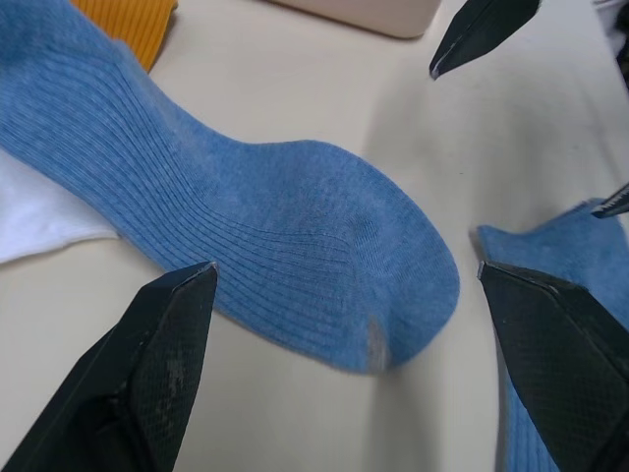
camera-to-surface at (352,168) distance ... 166 mm
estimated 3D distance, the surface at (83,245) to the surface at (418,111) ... 185 mm
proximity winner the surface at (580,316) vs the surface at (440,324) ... the surface at (580,316)
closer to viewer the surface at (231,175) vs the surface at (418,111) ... the surface at (231,175)
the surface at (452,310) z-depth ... 142 mm
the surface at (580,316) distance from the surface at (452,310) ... 78 mm
